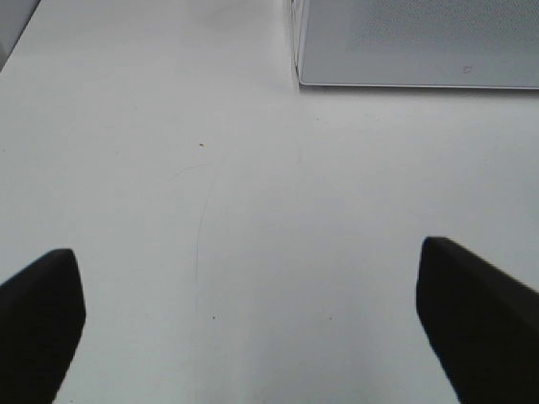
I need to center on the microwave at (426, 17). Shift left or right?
Right.
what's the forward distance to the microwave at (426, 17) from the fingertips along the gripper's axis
About 37.8 centimeters.
